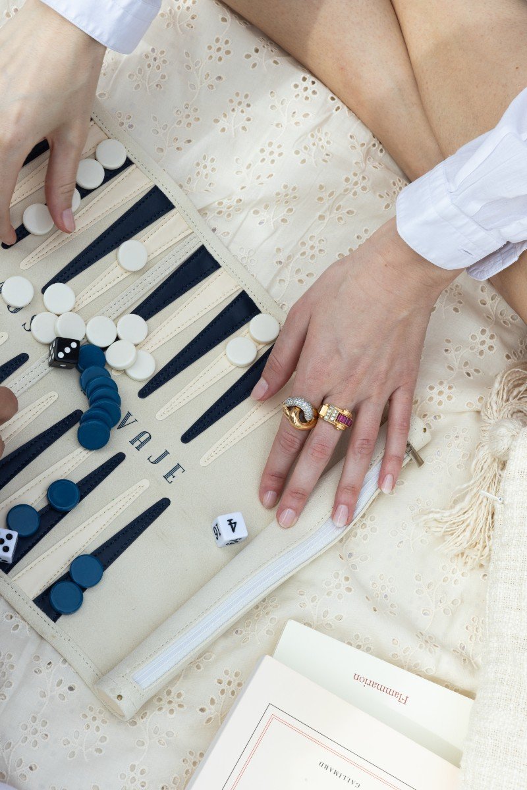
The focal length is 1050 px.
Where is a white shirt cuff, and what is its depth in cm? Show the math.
Pixel: (441, 224)
Opposite edges: (404, 188), (477, 261)
Size in pixels = √((477 - 404)² + (261 - 188)²) = 103 px
Real size ≈ 5.9 cm
Depth = focal length × real size / size in pixels = 1050 × 5.9 / 103 = 60.1 cm
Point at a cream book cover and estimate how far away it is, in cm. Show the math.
Pixel: (379, 690)
Opposite edges: (281, 636), (464, 735)
Size in pixels = √((464 - 281)² + (735 - 636)²) = 208 px
Real size ≈ 11.9 cm
Depth = focal length × real size / size in pixels = 1050 × 11.9 / 208 = 60.1 cm
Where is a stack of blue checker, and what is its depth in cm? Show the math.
Pixel: (97, 399)
Opposite edges: (93, 345), (99, 449)
Size in pixels = √((99 - 93)² + (449 - 345)²) = 104 px
Real size ≈ 6.2 cm
Depth = focal length × real size / size in pixels = 1050 × 6.2 / 104 = 62.6 cm
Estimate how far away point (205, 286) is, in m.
0.680
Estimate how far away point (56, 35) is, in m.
0.605
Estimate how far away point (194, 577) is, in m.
0.625
